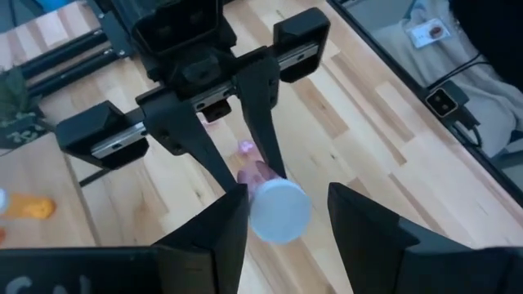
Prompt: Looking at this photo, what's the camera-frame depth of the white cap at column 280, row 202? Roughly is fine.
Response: 10 centimeters

